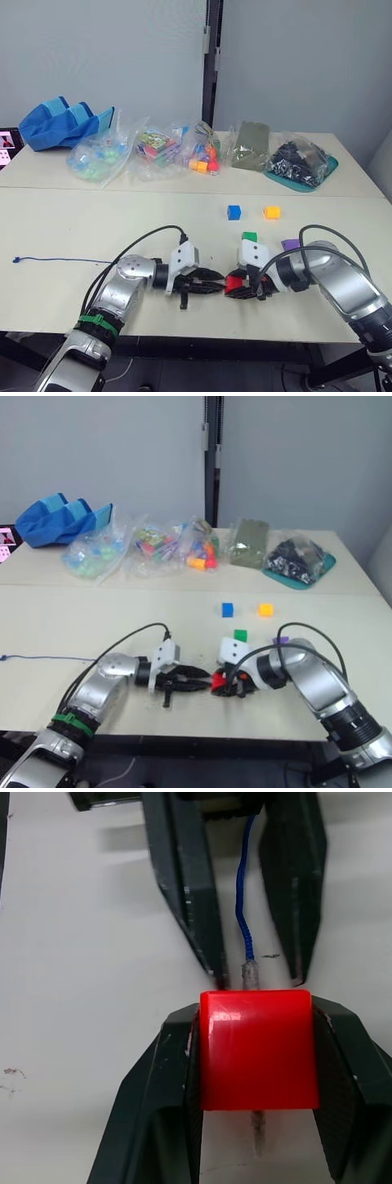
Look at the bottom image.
> Would you say the small red plastic cube block at pixel x=259, y=1050 sits under 10 cm away from the camera? Return a boolean.
True
> Camera distance of the point at x=390, y=999?
10.4 cm
> Could you work out the distance between the small red plastic cube block at pixel x=259, y=1050 and the point at x=279, y=1004?
1.3 cm
> The point at x=150, y=1065 to the point at x=108, y=1018, how far?
5.3 cm
> Along the viewing direction, how far away is the point at x=150, y=1065?
6.8 cm
